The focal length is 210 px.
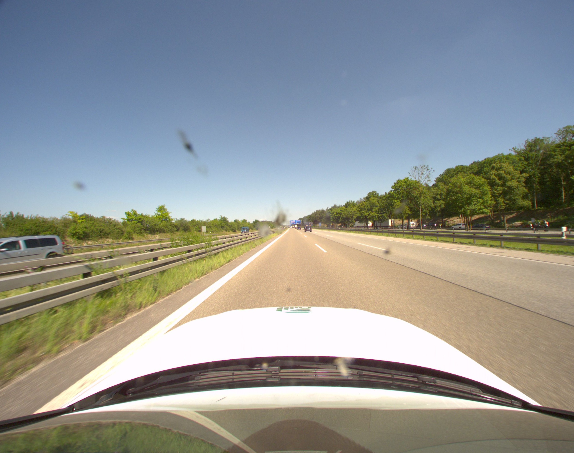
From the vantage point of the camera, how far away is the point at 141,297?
4.16m

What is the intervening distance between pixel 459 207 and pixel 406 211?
11.4 m

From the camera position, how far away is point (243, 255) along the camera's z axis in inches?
448

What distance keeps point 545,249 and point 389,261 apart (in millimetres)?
9024

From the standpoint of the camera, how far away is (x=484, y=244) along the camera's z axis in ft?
46.3

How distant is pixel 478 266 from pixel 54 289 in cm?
1084

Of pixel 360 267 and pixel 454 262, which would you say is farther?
pixel 454 262

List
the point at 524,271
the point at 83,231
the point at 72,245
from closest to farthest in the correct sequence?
the point at 524,271
the point at 72,245
the point at 83,231

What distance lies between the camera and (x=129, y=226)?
4361 centimetres

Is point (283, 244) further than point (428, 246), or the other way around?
point (283, 244)

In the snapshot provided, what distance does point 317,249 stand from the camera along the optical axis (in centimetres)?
1352

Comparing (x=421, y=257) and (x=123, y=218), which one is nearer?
(x=421, y=257)

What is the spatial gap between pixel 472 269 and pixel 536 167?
87.0 metres

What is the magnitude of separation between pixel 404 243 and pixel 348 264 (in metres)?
10.8

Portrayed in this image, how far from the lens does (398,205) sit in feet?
136

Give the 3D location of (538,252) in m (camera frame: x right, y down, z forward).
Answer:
(11.98, 1.32, 10.42)

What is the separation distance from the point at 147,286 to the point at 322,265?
18.1 feet

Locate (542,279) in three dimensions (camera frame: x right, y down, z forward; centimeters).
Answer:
(647, 139, 552)

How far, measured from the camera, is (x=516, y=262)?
808cm

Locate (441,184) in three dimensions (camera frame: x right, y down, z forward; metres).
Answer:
(48.19, -12.92, 68.91)

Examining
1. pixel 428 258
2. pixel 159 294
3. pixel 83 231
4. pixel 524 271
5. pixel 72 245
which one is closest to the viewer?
pixel 159 294

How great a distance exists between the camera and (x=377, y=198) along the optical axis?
6443 centimetres

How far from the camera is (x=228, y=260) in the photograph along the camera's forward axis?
944cm
